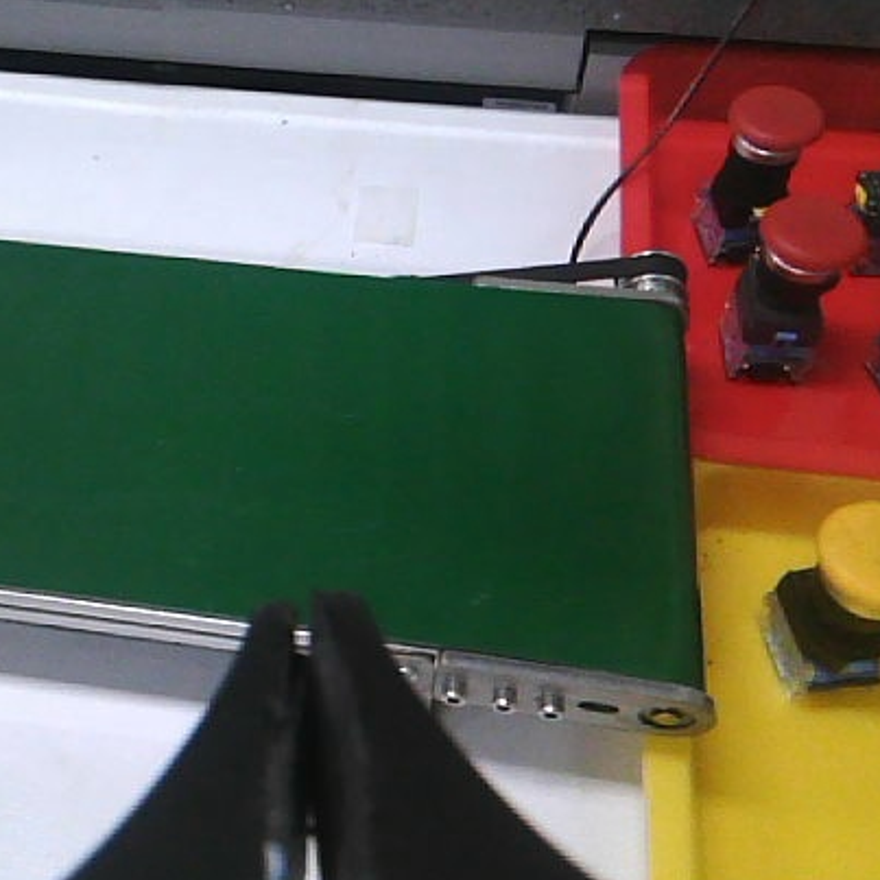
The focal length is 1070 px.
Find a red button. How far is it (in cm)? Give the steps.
Position in the image: (778, 119)
Opposite edges: (735, 101), (818, 134)
Span in pixels = √((818 - 735)² + (134 - 101)²) = 89 px
Physical span ≈ 3.5 cm
Depth = focal length · physical span / span in pixels = 1070 · 3.5 / 89 = 42.1 cm
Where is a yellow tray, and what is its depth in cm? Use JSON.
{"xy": [833, 813], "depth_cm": 35.3}
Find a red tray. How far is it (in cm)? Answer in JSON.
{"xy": [833, 424], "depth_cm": 44.2}
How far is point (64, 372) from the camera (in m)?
0.390
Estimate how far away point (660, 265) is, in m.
0.408
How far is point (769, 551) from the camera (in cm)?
41.0
